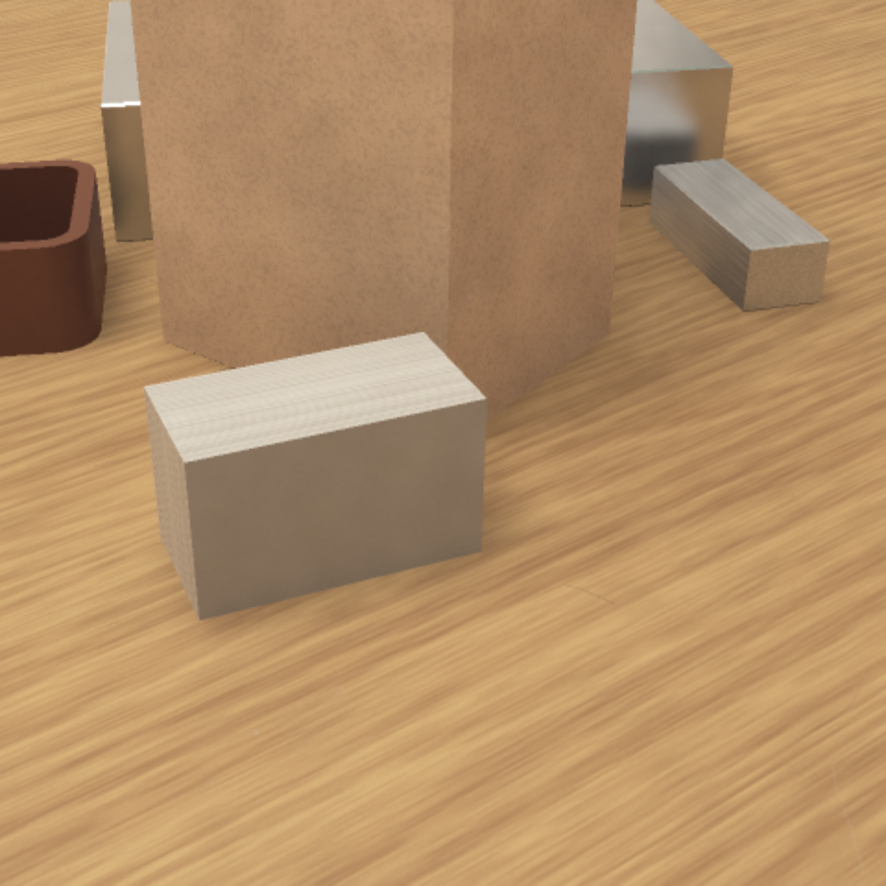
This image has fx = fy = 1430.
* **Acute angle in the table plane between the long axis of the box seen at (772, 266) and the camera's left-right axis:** 74 degrees
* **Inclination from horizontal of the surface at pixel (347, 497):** 90 degrees
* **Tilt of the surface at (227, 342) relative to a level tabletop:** 90 degrees
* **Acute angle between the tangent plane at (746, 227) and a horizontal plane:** 1 degree
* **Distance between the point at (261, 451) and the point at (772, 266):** 22.9cm
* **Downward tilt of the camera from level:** 31 degrees
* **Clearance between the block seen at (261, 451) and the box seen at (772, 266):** 15.1cm
